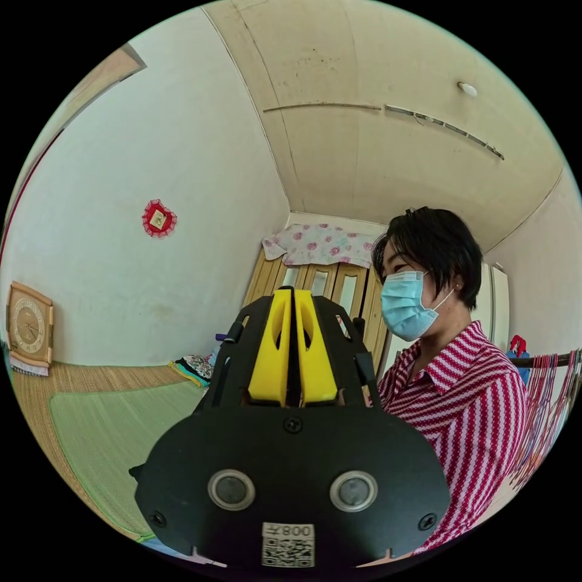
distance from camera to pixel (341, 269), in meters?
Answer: Depth: 2.001 meters.
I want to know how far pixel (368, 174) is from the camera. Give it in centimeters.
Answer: The camera is 172.9 centimeters from pixel (368, 174).
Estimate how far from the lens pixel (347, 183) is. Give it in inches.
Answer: 79.0 inches from the camera.
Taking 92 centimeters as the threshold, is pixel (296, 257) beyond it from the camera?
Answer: yes
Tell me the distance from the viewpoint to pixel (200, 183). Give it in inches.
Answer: Around 44.1 inches.
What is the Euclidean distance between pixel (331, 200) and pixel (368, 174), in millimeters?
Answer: I'd say 821 millimeters.
